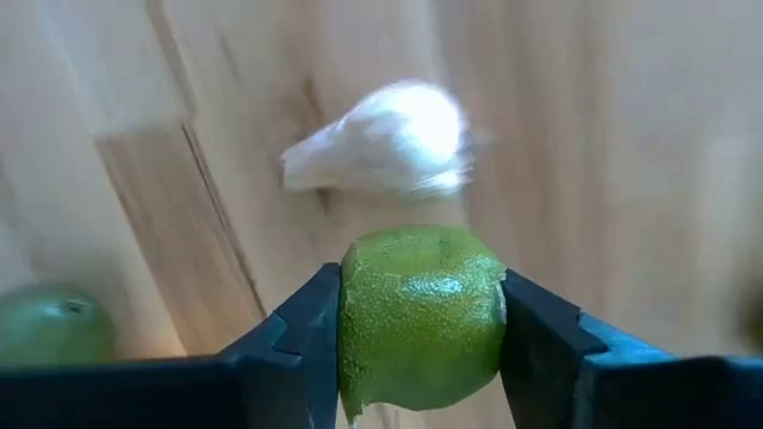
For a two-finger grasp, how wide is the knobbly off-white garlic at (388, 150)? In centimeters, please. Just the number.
3.0
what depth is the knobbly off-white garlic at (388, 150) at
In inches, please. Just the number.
4.2
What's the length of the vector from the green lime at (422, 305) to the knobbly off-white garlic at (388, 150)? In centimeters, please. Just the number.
4.4
